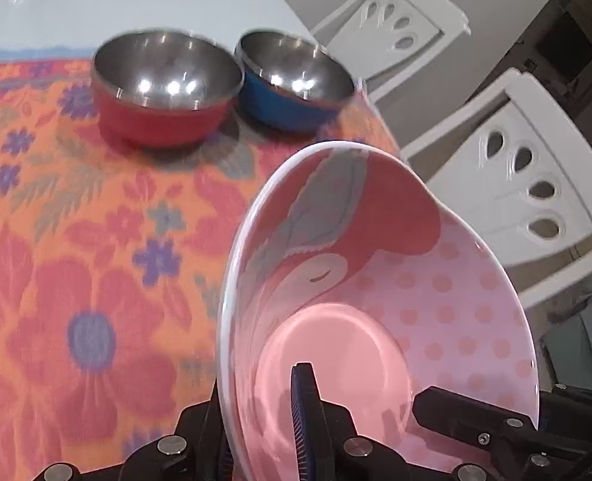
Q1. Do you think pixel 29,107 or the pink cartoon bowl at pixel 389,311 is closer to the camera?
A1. the pink cartoon bowl at pixel 389,311

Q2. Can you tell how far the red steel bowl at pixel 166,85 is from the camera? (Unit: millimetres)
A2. 288 millimetres

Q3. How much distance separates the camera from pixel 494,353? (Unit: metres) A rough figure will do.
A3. 0.15 metres

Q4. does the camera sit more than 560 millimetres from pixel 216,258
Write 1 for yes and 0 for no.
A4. 0

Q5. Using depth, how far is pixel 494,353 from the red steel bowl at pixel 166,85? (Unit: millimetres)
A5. 306 millimetres

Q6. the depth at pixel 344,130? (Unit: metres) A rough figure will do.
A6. 0.40 metres

